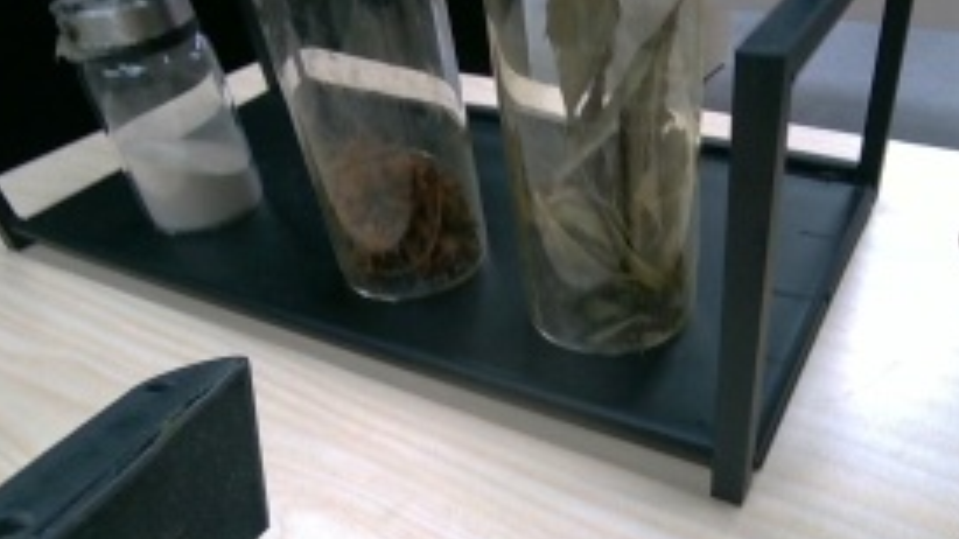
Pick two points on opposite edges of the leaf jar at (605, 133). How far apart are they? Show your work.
Physical size ≈ 6.0 cm
Edges: (505, 133), (698, 133)
Size in the image = 698 - 505 = 193 px
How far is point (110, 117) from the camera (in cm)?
33.9
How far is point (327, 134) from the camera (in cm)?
27.5
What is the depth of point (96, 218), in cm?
39.4
